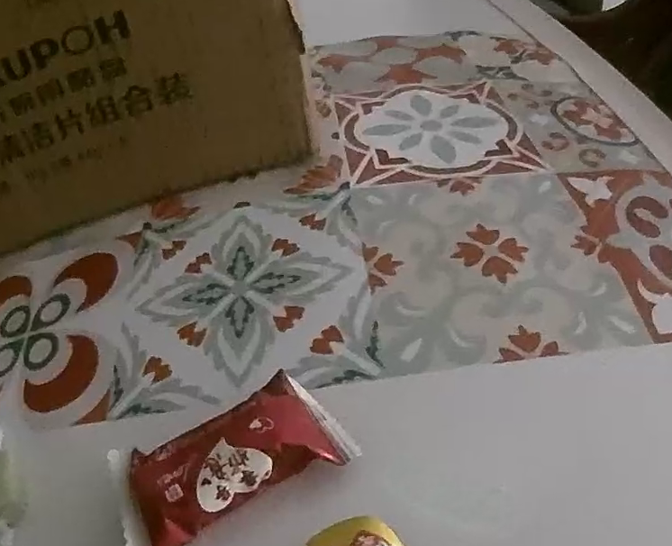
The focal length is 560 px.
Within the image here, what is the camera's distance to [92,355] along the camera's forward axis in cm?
18.4

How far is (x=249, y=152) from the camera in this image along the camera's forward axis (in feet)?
0.779

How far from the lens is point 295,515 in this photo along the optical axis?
133mm

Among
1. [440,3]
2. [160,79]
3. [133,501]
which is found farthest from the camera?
[440,3]

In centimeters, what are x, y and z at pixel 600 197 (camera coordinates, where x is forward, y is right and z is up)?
(21.6, 10.9, 3.7)

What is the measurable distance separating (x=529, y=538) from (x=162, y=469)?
9.5cm

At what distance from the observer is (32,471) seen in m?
0.152

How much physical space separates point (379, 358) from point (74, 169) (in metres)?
0.155

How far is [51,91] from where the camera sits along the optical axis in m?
0.192

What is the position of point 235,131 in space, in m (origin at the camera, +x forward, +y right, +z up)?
(0.228, -0.041, 0.061)

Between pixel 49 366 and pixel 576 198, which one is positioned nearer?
pixel 49 366

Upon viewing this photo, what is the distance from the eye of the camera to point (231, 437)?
0.131 meters

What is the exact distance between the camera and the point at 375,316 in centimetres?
17.9

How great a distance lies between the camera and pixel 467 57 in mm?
328

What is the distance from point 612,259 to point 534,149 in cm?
7.7

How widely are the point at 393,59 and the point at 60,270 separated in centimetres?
23.0

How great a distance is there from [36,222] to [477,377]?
0.664ft

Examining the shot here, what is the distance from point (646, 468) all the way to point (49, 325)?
21.4 centimetres

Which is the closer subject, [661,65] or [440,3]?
[440,3]

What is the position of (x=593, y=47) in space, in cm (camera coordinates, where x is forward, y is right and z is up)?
(50.1, 25.6, 25.1)

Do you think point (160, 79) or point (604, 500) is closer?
point (604, 500)

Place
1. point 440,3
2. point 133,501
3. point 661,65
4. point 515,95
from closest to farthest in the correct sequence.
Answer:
point 133,501 → point 515,95 → point 440,3 → point 661,65

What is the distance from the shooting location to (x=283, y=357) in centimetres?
17.2
